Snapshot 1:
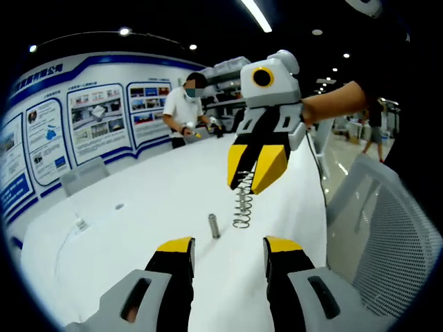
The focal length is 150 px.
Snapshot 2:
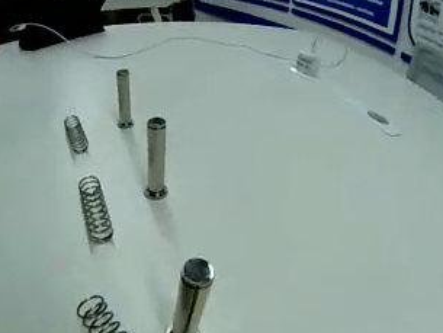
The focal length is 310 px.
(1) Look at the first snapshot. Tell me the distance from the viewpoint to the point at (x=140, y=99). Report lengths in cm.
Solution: About 191.1 cm
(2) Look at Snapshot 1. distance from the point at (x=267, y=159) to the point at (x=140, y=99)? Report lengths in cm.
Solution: About 256.5 cm
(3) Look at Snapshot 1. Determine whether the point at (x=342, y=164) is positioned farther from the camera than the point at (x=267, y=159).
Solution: Yep
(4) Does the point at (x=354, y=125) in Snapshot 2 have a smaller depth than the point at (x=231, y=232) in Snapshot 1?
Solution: Nope
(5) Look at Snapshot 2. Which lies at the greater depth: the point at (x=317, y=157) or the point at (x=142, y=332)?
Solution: The point at (x=317, y=157)
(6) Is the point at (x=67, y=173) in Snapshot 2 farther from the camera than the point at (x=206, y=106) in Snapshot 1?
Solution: Nope
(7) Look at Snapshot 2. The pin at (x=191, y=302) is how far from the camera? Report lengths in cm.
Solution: About 10.1 cm
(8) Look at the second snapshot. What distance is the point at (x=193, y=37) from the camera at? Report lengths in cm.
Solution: About 69.4 cm
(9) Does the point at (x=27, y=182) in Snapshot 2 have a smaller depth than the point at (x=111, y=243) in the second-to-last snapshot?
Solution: Yep
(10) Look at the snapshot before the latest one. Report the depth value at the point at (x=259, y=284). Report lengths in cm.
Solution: About 16.7 cm
